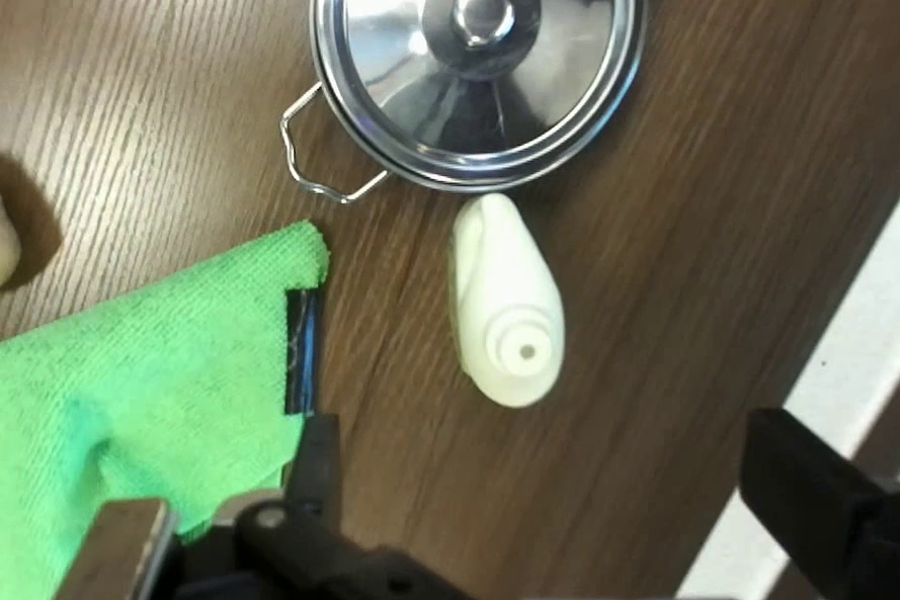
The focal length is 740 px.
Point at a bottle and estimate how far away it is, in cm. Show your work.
Position in the image: (510, 296)
Edge pixels: (506, 195), (510, 407)
Apparent size = √((510 − 506)² + (407 − 195)²) = 212 px
Real size ≈ 6.9 cm
Depth = focal length × real size ÷ apparent size = 740 × 6.9 ÷ 212 = 24.1 cm
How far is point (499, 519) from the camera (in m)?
0.31
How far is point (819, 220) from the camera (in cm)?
27.4
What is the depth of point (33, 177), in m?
0.27
